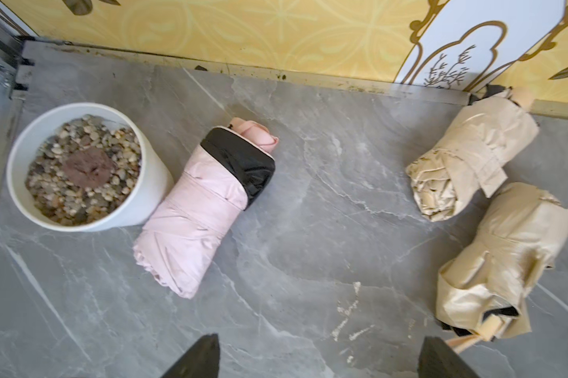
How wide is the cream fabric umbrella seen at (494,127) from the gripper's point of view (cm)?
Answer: ~8cm
